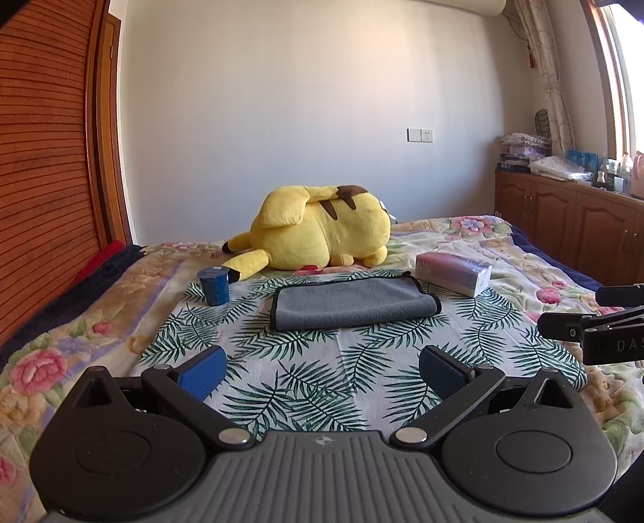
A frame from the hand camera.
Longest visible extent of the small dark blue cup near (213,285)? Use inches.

3.1 in

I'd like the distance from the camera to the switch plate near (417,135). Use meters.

1.646 m

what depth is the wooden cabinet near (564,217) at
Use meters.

1.169 m

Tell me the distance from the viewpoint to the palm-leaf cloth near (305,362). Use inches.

16.0 in

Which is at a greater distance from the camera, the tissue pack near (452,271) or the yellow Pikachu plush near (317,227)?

the yellow Pikachu plush

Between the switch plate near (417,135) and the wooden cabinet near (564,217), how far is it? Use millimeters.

1001 mm

